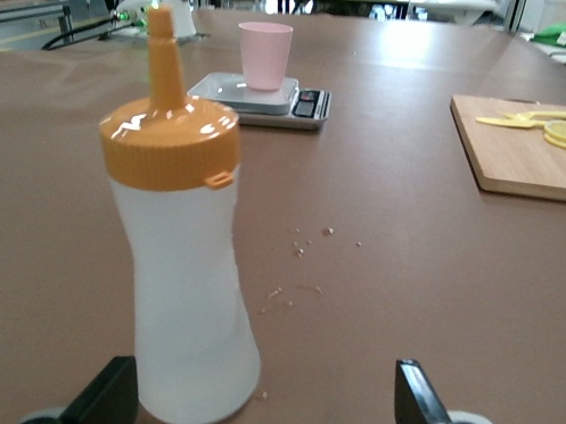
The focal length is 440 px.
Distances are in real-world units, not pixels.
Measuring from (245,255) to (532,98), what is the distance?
2.293 ft

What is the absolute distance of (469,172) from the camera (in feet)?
1.66

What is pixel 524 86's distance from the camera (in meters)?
0.86

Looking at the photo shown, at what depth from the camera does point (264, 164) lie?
50.8 centimetres

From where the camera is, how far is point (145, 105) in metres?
0.17

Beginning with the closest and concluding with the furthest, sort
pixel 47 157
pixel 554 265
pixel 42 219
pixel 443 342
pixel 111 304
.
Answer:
pixel 443 342 < pixel 111 304 < pixel 554 265 < pixel 42 219 < pixel 47 157

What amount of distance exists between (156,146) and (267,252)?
22.1 cm

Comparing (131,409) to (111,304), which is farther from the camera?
(111,304)

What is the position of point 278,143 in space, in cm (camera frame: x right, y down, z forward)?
(-0.5, -8.7, 56.3)

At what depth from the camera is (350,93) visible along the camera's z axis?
770 mm

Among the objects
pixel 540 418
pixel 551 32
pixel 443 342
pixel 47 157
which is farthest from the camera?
pixel 551 32

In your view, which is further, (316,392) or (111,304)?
(111,304)

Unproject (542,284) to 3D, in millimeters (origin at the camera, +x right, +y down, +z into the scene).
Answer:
(204, 57, 337)

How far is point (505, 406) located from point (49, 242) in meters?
0.35

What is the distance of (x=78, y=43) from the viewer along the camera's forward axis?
105.3 centimetres

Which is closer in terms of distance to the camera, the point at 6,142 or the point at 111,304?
the point at 111,304

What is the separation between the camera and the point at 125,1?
3.591 ft

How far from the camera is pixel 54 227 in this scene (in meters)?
0.39

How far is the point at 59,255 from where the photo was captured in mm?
353

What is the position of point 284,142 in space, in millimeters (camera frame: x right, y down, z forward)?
(2, -89, 567)

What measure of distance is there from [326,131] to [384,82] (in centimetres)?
31.4

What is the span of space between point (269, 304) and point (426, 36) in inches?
50.81

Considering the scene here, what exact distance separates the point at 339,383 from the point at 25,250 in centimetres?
26.9
